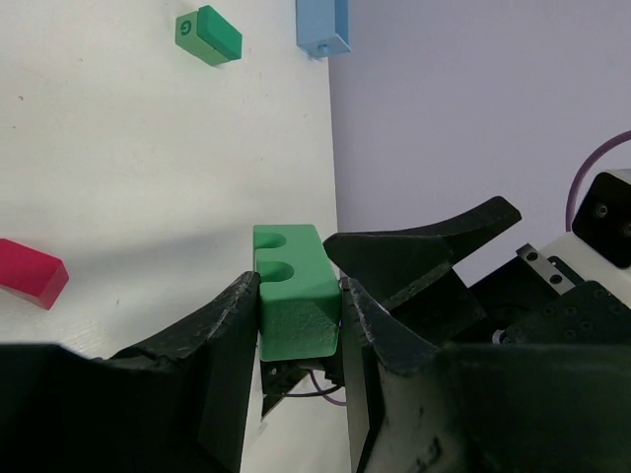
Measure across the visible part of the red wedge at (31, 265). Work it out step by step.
Real size ≈ 3.2 cm
Opposite edges: (19, 294), (38, 250)
Size in pixels = sqrt((38 - 19)^2 + (294 - 250)^2) = 48 px
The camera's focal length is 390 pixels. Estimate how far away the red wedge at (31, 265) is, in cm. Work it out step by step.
Depth = focal length * real size / size in pixels = 390 * 3.2 / 48 = 26.0 cm
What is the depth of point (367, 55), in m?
0.797
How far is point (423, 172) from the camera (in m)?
0.789
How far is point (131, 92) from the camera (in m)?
0.362
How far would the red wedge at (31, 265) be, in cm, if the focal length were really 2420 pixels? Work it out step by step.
Depth = focal length * real size / size in pixels = 2420 * 3.2 / 48 = 161.3 cm
